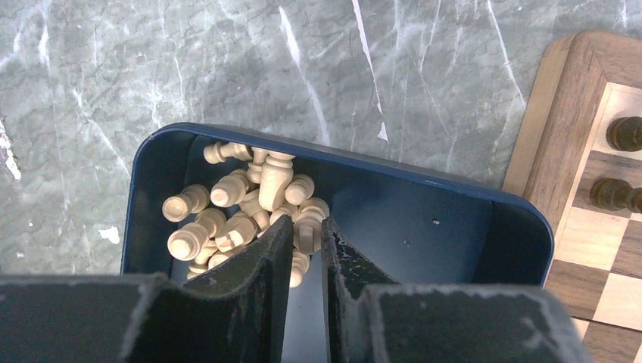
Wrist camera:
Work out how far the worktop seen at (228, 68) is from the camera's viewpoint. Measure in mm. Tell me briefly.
Approximately 186 mm.

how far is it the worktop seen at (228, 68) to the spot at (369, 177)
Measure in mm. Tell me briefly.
103 mm

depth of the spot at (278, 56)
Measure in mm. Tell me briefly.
184 mm or so.

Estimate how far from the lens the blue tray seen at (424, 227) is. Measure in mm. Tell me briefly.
About 194 mm.

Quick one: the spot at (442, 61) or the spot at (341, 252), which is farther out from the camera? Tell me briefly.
It's the spot at (442, 61).

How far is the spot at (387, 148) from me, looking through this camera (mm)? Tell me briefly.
Close to 190 mm.

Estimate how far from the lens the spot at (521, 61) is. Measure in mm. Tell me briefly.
I'd estimate 180 mm.

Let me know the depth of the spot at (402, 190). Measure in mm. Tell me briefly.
Estimated at 191 mm.

